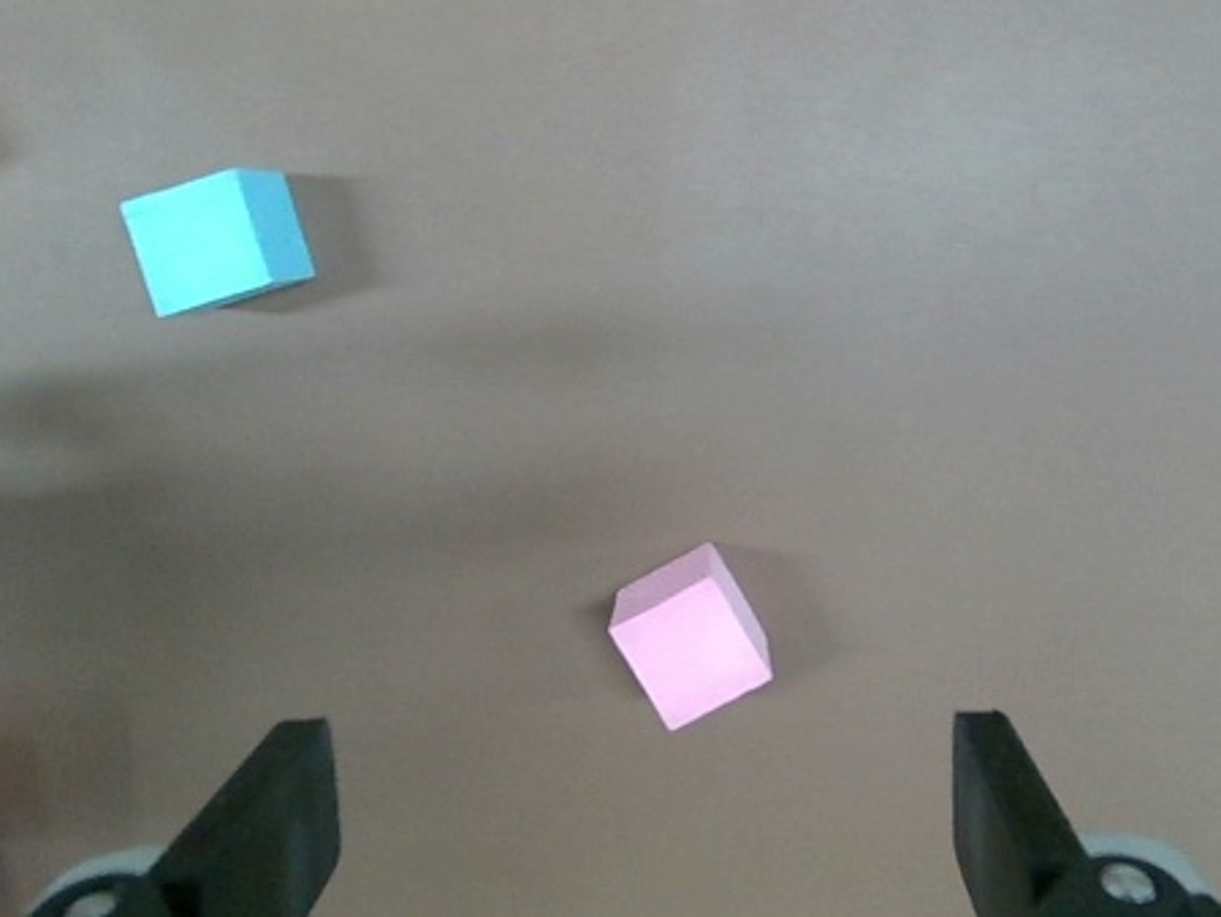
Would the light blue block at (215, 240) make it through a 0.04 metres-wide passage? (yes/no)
No
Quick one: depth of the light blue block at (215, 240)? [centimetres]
It's 50.8 centimetres away.
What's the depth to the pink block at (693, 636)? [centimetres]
Looks like 51.8 centimetres.
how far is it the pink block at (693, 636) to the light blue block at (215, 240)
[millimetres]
About 303 millimetres.
